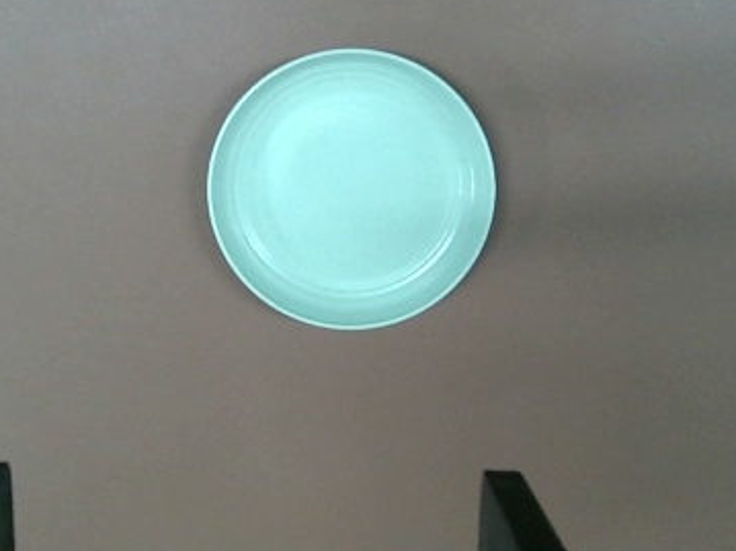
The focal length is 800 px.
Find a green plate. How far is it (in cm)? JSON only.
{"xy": [353, 175], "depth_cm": 57.1}
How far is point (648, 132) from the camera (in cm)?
55.7
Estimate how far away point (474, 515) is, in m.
0.628
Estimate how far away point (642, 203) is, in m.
0.568
